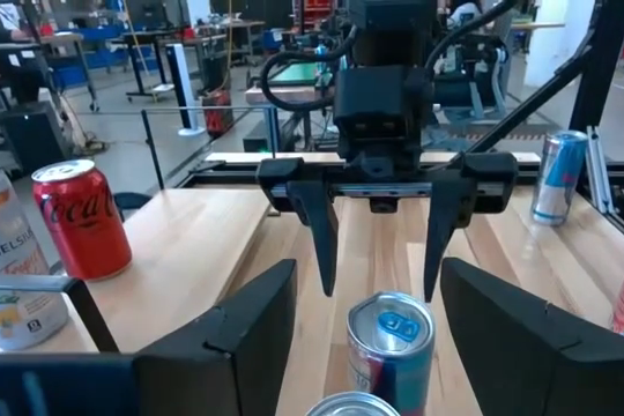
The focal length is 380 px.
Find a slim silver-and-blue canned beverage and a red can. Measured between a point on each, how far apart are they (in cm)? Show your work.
Slim silver-and-blue canned beverage: pixel (391, 329), depth ~ 22.1 cm
Red can: pixel (73, 195), depth ~ 36.0 cm
Difference across the image ~ 30.1 cm
Depth difference = 36.0 - 22.1 = 13.9 cm
Total distance = sqrt(difference across the image**2 + depth difference**2) = sqrt(30.1**2 + 13.9**2) = 33.2 cm
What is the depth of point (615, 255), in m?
0.494
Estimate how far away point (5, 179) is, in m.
0.291
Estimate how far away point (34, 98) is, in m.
3.569
